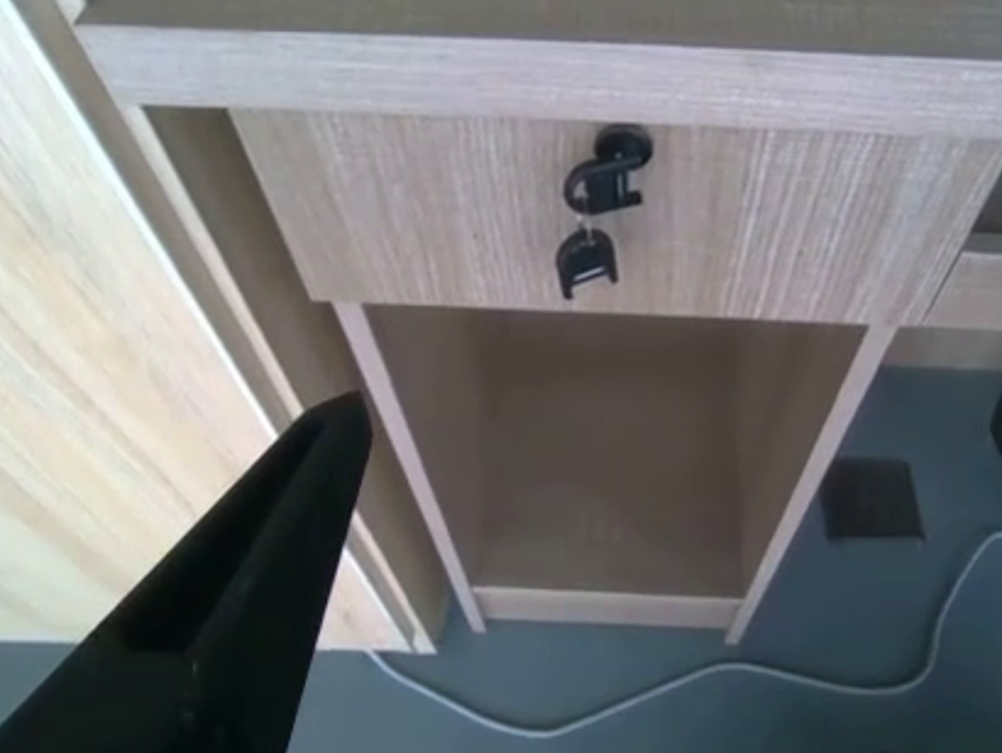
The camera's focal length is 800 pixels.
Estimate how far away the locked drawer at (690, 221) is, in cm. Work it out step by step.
Actual span ≈ 27.7 cm
Edges: (271, 205), (964, 232)
Span in pixels = √((964 − 271)² + (232 − 205)²) = 694 px
Distance = focal length × actual span ÷ span in pixels = 800 × 27.7 ÷ 694 = 31.9 cm
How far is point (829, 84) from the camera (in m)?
0.25
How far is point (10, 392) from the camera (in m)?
0.40
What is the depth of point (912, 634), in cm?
87.1
